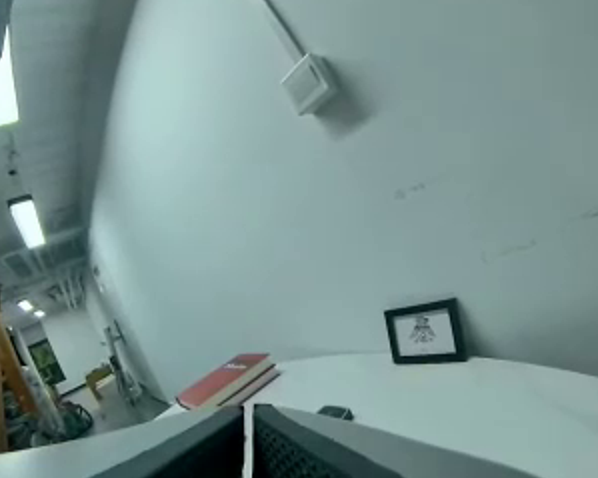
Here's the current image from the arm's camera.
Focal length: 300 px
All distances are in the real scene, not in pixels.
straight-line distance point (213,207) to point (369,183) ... 57.9 centimeters
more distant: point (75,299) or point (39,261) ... Point (75,299)
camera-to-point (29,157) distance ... 176.3 centimeters
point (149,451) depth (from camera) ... 6.6 centimeters
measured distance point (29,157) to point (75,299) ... 272.1 centimeters
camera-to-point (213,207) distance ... 98.5 centimeters
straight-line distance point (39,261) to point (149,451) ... 450.6 centimeters
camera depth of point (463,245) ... 50.2 centimeters
